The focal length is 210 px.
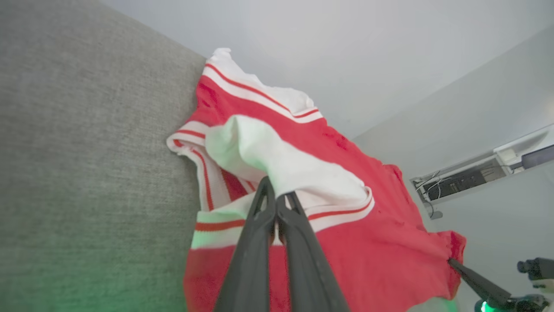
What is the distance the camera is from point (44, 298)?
0.247ft

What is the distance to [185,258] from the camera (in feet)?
0.382

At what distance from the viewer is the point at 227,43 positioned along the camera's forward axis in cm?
37.5

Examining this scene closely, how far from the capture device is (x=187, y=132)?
0.151 m

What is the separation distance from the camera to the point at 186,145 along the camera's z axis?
5.88 inches

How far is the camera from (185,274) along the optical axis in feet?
0.366

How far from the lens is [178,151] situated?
146mm
